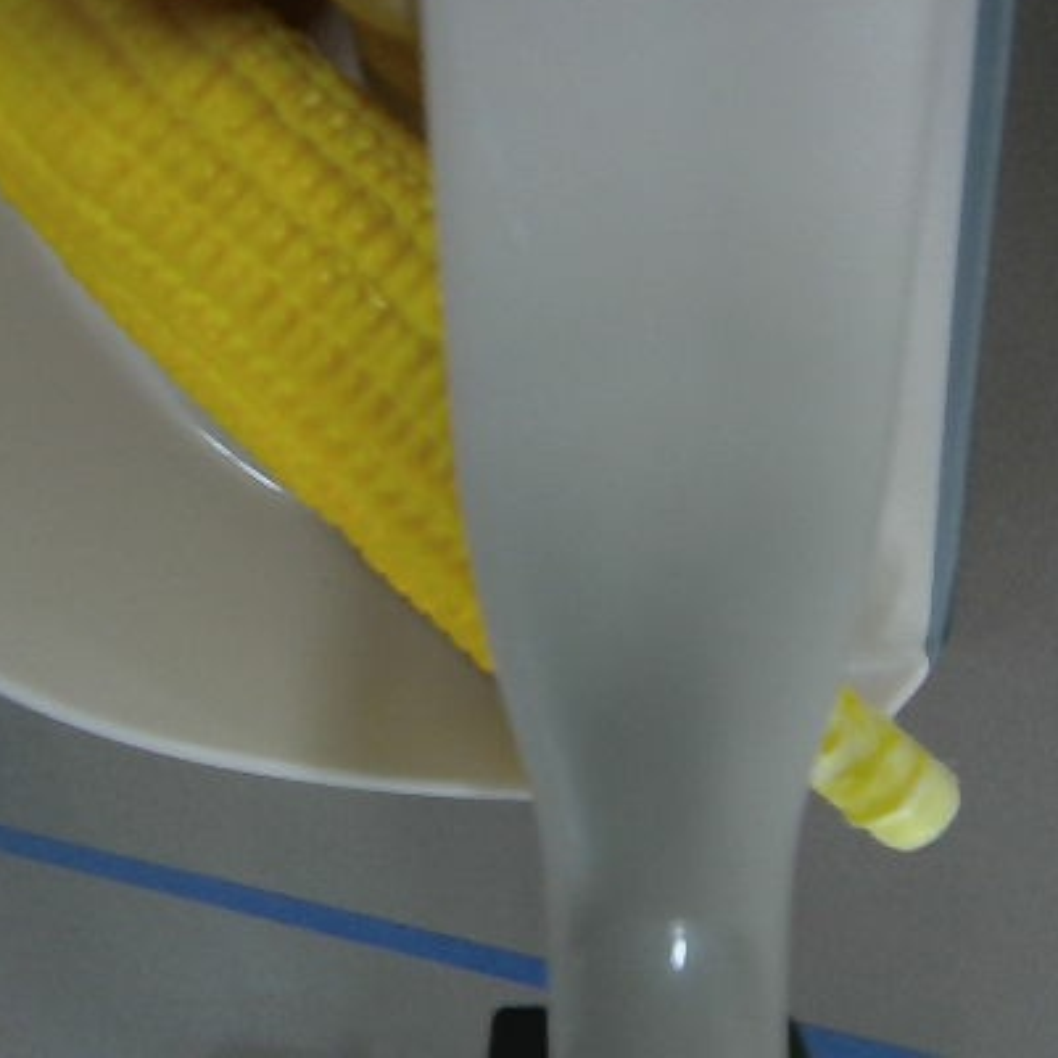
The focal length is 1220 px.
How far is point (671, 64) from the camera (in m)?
0.09
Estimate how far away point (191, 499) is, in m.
0.21
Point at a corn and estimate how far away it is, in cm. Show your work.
Pixel: (207, 175)
Opposite edges: (108, 310), (339, 78)
Span in pixels = √((339 - 108)² + (310 - 78)²) = 327 px
Actual span ≈ 4.3 cm
Distance = focal length · actual span / span in pixels = 1220 · 4.3 / 327 = 16.0 cm
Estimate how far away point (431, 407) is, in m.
0.15
